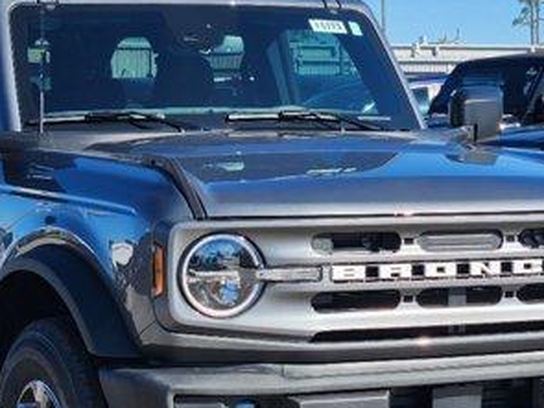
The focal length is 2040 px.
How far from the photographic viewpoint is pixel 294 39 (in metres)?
7.61

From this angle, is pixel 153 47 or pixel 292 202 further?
pixel 153 47

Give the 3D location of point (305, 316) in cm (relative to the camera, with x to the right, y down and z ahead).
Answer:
(9, 31, 571)

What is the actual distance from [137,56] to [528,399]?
6.75 feet

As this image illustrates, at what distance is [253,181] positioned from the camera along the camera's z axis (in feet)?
19.2

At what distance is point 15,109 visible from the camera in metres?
6.97

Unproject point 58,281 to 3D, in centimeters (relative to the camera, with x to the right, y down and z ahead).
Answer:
(-63, 23, 602)

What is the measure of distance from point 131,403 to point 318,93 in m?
2.20

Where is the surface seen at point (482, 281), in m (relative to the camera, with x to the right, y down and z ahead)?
(0.61, 0.23, 5.96)

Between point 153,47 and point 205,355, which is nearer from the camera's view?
point 205,355

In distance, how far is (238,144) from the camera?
21.8ft

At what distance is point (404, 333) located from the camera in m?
5.85

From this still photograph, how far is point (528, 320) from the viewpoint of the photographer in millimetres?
6045

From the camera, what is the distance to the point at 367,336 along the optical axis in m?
5.81

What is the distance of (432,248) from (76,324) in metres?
1.06

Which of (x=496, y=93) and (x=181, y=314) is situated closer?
(x=181, y=314)

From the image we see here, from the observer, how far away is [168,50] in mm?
7288

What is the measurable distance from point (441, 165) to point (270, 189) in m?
0.74

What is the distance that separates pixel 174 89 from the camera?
7.21 metres

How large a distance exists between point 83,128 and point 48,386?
3.79 feet

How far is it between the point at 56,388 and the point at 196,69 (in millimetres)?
1698
